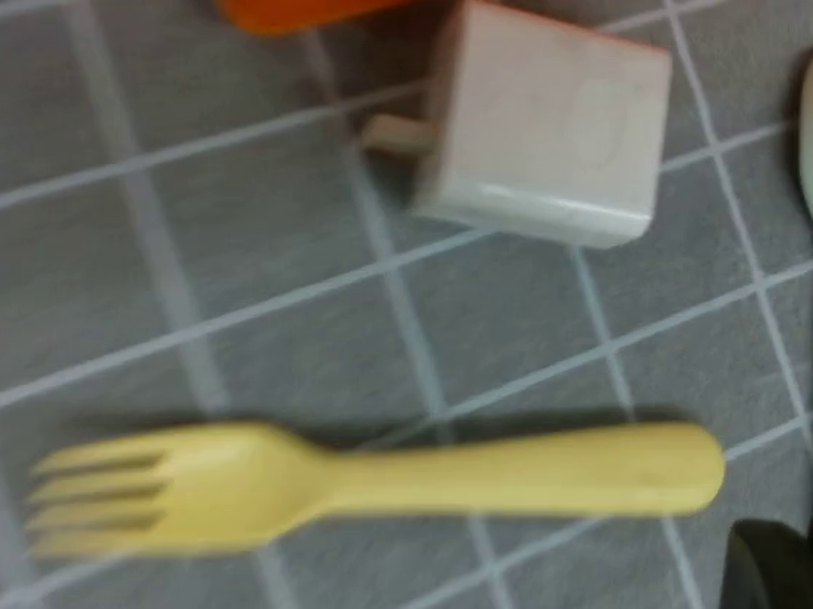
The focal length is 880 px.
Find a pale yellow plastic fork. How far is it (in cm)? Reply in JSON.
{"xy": [202, 489], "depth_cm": 20.9}
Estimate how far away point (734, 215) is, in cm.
26.4
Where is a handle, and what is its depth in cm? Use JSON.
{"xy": [633, 469], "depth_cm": 23.9}
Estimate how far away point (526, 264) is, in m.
0.24
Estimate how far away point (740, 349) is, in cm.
26.0
